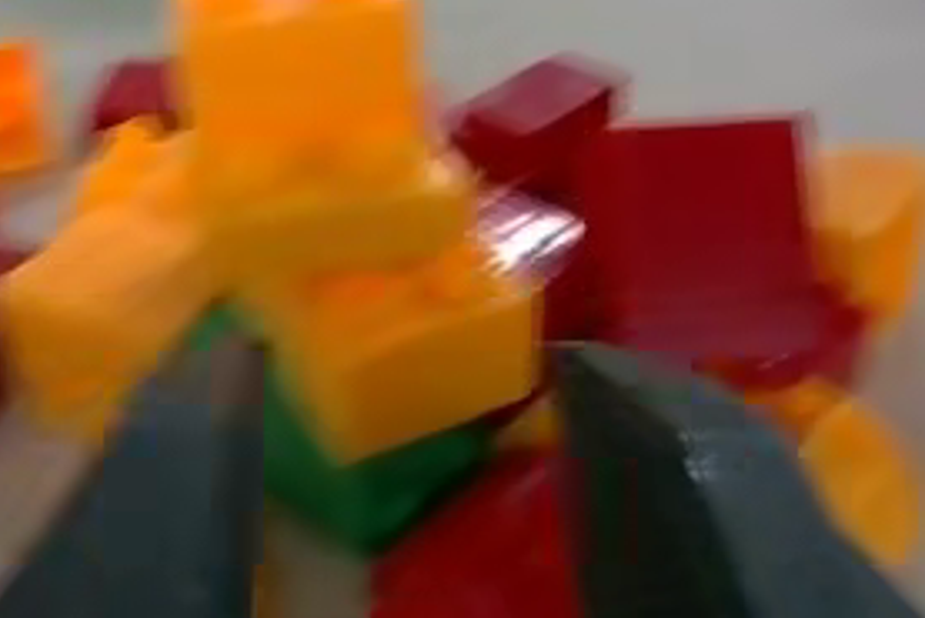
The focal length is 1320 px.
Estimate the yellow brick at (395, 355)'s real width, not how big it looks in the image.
2.4 cm
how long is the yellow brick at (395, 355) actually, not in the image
3.7 cm
